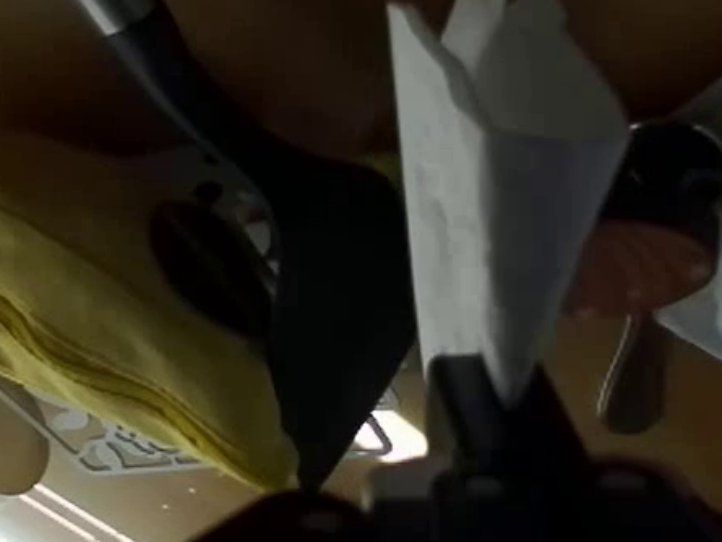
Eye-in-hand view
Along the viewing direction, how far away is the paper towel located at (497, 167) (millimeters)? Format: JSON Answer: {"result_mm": 153}
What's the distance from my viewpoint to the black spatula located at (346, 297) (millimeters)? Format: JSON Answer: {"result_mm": 343}
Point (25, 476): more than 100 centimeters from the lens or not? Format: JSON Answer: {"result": false}
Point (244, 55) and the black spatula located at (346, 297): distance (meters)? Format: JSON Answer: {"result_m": 0.098}
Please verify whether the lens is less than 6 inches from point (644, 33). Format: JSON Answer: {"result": false}
